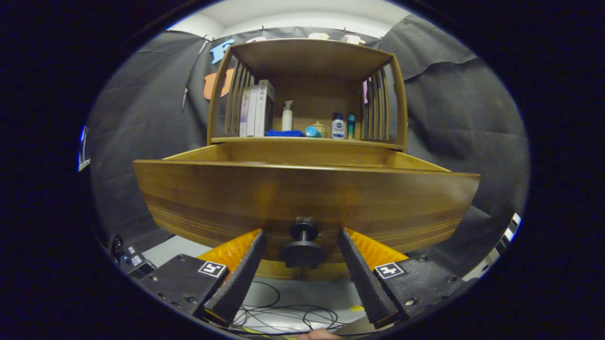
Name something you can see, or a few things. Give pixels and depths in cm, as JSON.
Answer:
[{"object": "drawer", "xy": [302, 193], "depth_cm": 13.3}]

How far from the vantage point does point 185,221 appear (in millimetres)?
148

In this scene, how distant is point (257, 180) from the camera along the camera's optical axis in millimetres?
129

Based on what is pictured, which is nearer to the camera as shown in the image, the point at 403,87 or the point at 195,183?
the point at 195,183

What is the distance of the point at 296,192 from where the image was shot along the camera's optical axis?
0.436 ft

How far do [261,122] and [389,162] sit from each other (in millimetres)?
466

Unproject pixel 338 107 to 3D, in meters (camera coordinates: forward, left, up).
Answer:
(0.666, -0.153, 0.362)

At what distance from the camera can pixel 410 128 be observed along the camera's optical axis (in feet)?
2.833

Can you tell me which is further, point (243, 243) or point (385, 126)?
point (385, 126)

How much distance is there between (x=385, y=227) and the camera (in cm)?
14.7

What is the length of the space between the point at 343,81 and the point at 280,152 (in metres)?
0.593

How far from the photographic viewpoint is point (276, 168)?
126 mm

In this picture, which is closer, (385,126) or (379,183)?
(379,183)

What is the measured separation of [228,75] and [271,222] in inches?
51.78

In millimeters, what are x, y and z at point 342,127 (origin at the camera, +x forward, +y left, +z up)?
(657, -166, 234)

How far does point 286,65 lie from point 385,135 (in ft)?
1.744

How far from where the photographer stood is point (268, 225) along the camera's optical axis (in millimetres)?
144

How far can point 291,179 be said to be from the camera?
5.08 inches
